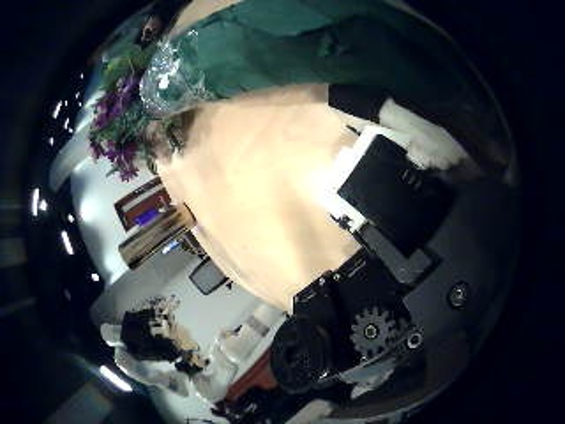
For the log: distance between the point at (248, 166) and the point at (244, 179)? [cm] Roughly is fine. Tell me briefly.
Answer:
2 centimeters or so.
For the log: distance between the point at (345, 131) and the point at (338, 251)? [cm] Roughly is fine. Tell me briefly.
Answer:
10 centimeters or so.
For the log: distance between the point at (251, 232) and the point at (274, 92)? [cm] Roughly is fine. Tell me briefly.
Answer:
17 centimeters or so.
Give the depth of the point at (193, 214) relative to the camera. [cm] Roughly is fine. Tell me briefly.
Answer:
Around 40 centimeters.
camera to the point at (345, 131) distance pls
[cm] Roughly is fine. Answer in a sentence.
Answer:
It's 6 centimeters away.
